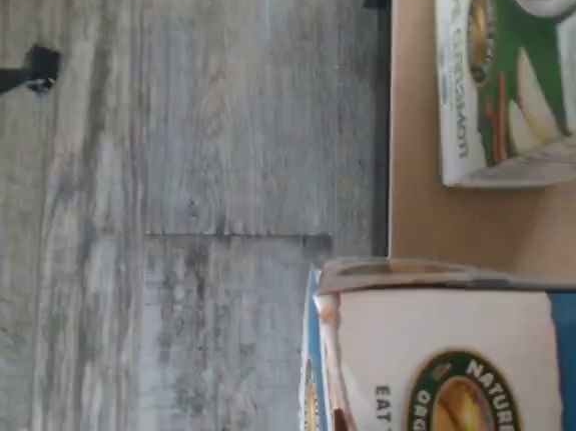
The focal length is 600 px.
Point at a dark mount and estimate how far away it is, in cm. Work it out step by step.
Position in the image: (38, 73)
Opposite edges: (29, 88), (30, 49)
Apparent size = √((30 - 29)² + (88 - 49)²) = 39 px
True size ≈ 2.8 cm
Distance from the camera = focal length · true size / apparent size = 600 · 2.8 / 39 = 43.1 cm
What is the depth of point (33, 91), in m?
0.429
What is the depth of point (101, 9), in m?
0.438
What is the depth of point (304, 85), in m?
0.442
